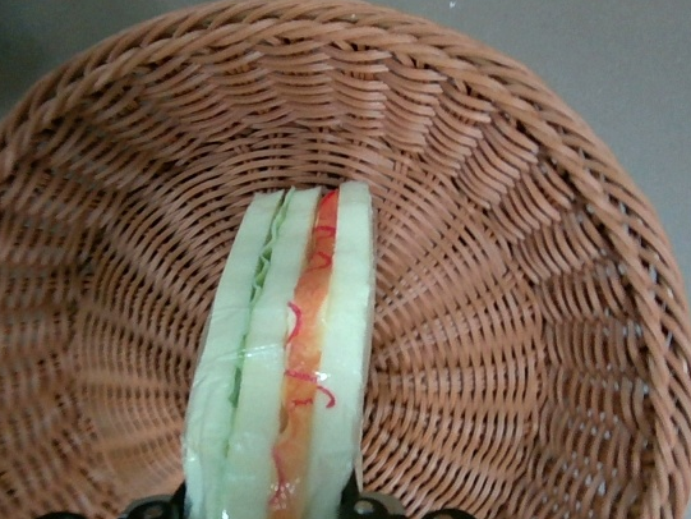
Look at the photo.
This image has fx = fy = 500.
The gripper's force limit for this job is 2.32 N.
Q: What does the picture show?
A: A wrapped sandwich with green and orange-red fillings is at the gripper, over a round brown woven basket.
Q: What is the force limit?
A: 2.32 N
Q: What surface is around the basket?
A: The basket sits on a plain grey surface.
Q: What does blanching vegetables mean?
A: Boiling briefly, then cooling in ice water
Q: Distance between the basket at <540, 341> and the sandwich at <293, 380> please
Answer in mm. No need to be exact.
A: 122 mm
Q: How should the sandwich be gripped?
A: Hold it gently by its sides so the soft bread isn't crushed and the wrap doesn't tear.
